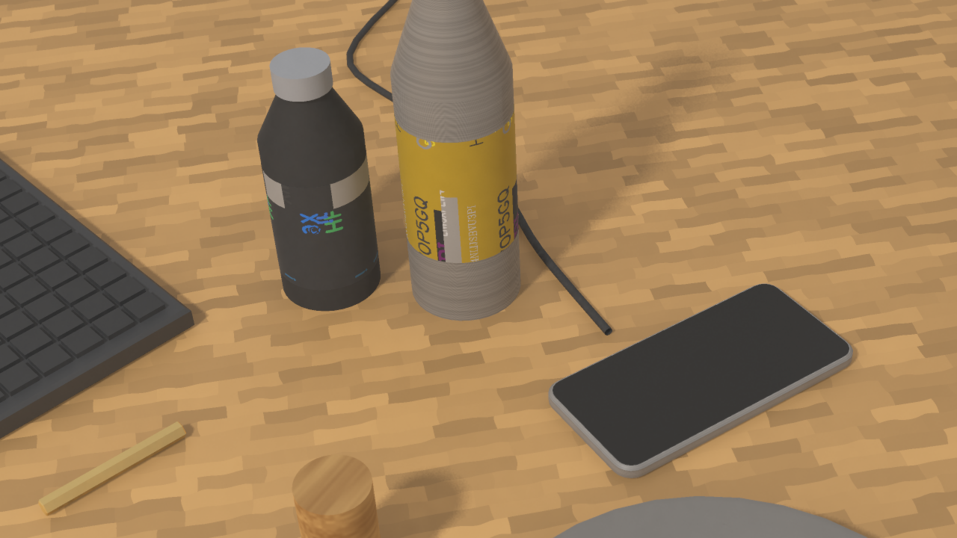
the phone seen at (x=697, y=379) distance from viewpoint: 28 inches
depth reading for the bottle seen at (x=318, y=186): 28 inches
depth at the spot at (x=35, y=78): 38 inches
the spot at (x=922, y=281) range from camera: 30 inches
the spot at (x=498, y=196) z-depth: 28 inches
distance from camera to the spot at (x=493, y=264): 29 inches
